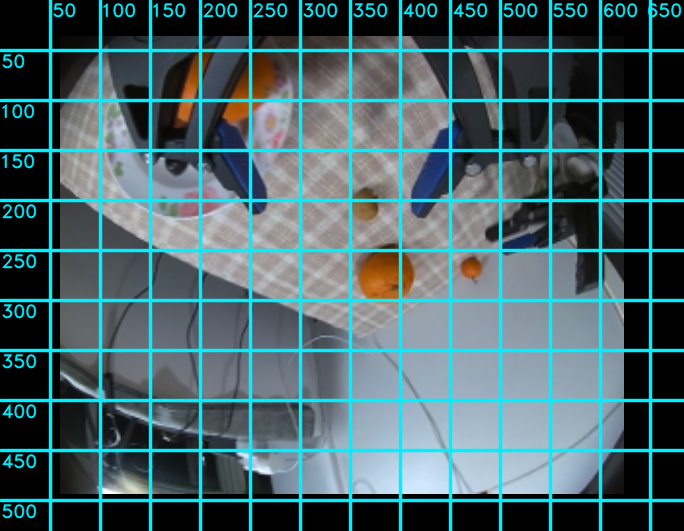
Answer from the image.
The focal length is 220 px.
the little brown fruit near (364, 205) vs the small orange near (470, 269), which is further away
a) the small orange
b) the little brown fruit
a)
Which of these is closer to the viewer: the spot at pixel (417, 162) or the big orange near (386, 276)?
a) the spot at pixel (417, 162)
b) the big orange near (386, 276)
a)
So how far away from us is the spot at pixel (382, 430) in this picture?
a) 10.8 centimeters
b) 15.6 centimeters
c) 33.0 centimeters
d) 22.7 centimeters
c)
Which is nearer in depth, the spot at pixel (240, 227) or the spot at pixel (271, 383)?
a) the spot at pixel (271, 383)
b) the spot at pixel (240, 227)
b)
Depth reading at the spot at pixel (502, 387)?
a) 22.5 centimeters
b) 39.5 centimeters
a)
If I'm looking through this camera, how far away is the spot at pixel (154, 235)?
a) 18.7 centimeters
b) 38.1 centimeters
a)
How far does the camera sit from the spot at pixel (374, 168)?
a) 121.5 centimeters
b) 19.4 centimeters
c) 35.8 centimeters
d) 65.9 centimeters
b)
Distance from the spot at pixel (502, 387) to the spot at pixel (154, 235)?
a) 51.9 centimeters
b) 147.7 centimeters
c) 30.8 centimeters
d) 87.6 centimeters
a)
